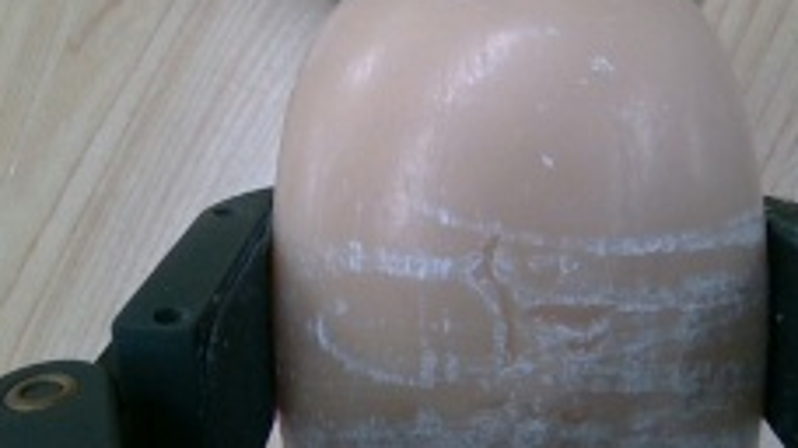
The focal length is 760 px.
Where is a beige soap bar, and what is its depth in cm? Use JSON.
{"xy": [519, 211], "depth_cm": 6.7}
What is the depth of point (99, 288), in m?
0.19
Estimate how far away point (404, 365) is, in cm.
7.0
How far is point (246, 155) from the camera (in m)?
0.18
